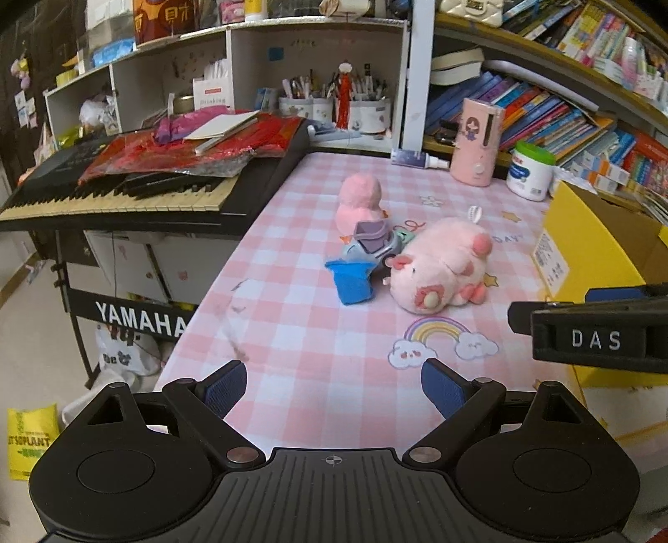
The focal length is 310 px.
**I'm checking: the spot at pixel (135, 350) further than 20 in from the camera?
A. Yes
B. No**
A

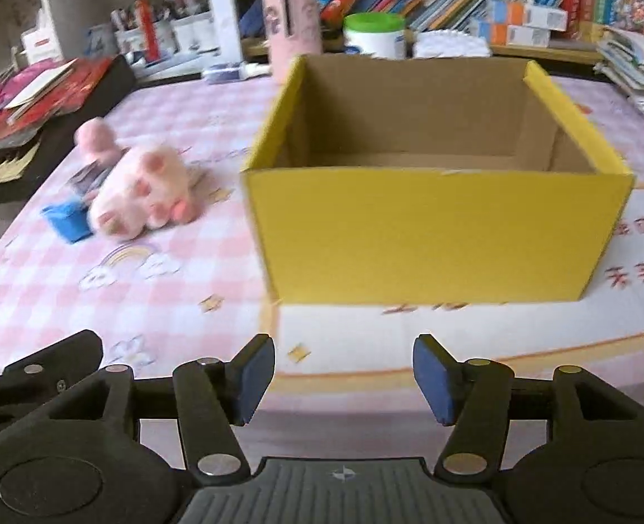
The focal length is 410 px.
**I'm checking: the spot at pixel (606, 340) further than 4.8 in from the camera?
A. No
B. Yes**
B

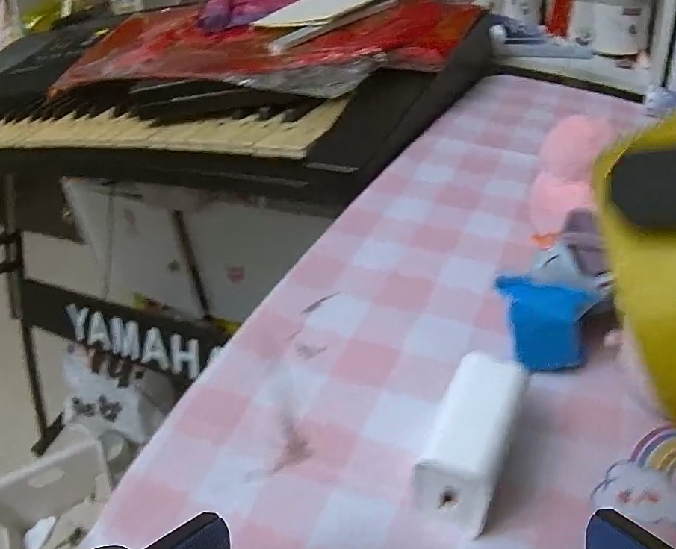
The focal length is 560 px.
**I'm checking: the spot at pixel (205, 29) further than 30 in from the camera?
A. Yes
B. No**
B

